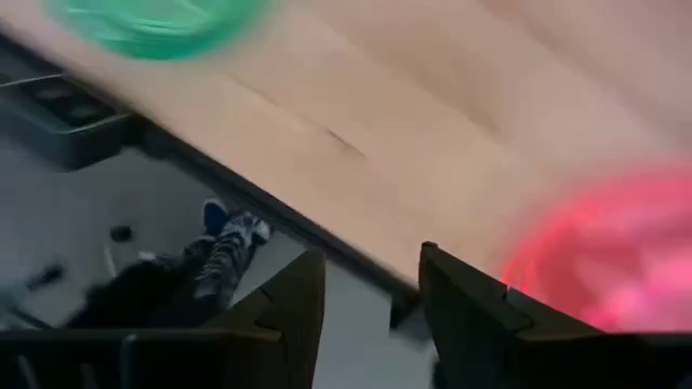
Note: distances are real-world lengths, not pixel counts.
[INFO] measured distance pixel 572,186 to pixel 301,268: 171 mm
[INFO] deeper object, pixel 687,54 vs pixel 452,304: Pixel 687,54
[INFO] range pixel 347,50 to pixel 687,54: 157 mm
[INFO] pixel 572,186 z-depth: 189 mm
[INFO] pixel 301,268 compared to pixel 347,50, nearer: Pixel 301,268
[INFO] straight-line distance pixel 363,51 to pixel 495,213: 119 mm
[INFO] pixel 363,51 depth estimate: 185 mm
